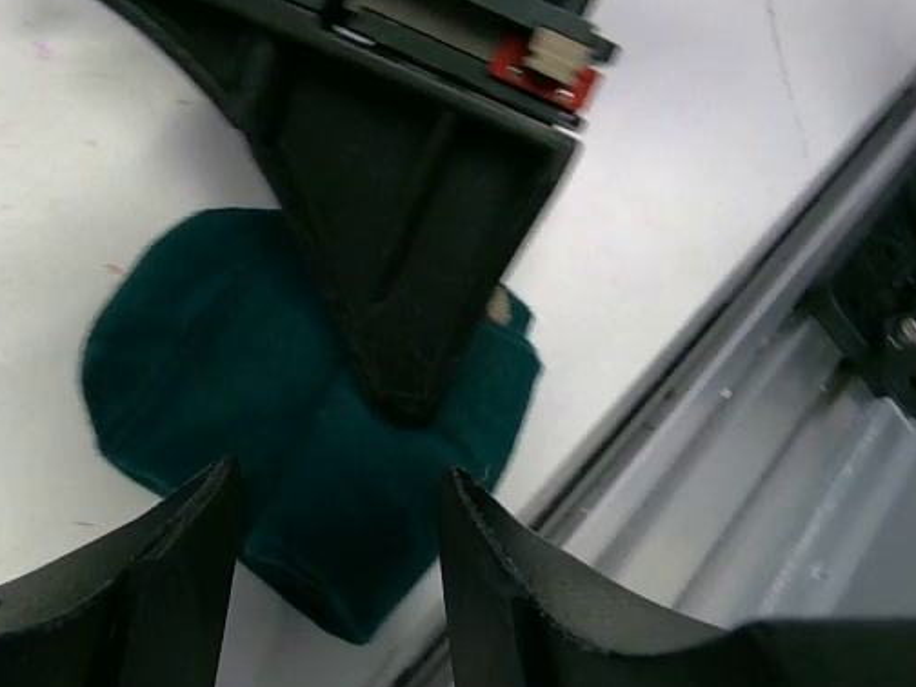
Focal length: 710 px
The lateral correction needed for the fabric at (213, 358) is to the left.
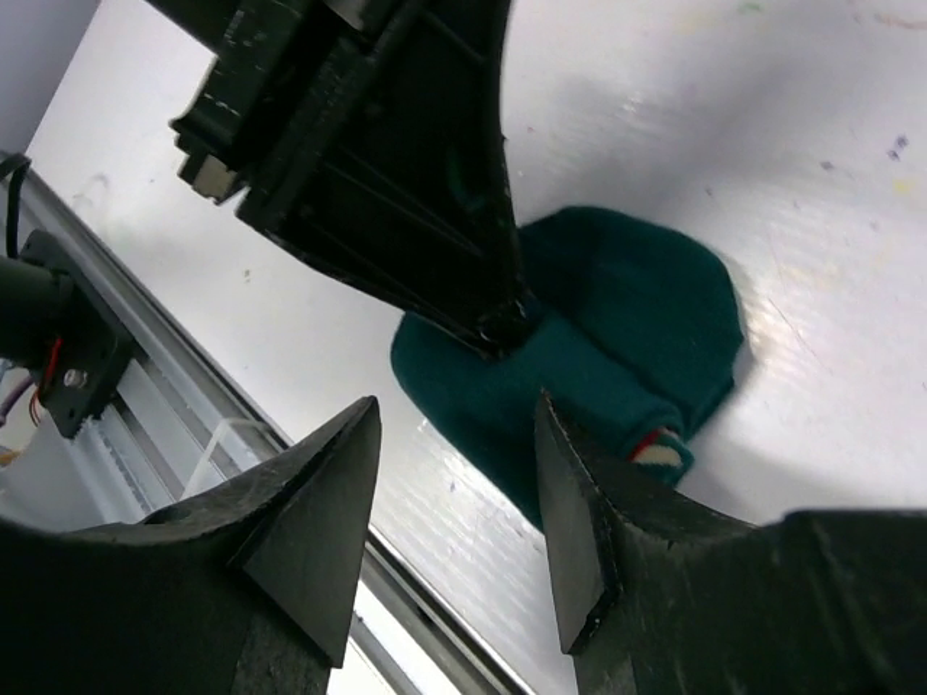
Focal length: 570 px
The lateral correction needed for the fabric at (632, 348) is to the right.
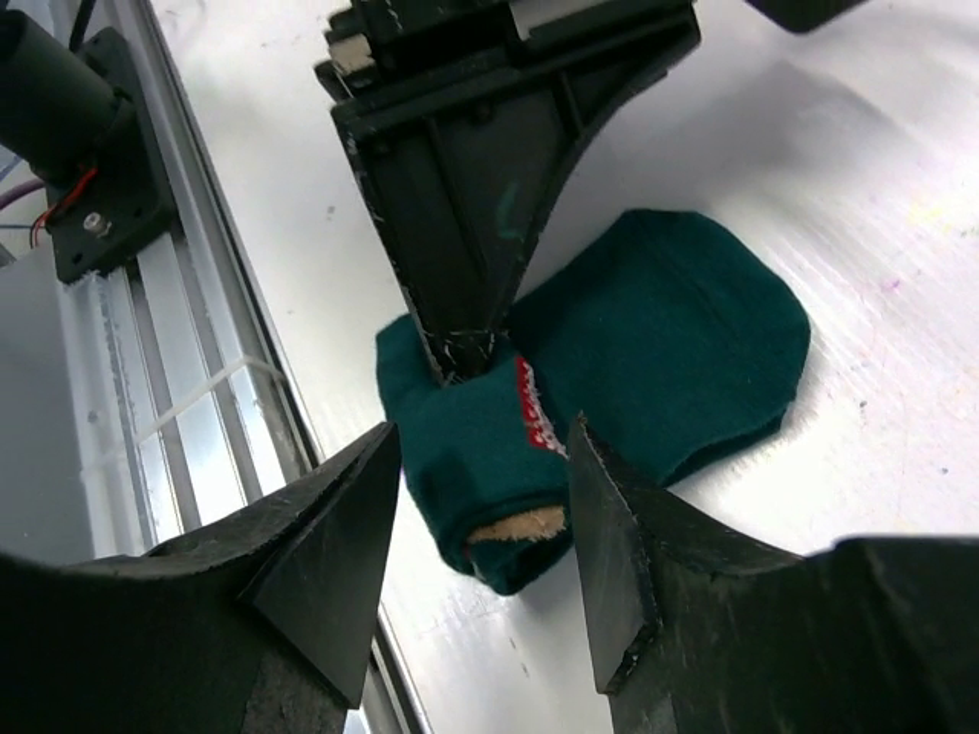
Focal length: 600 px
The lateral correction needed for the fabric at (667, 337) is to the right.
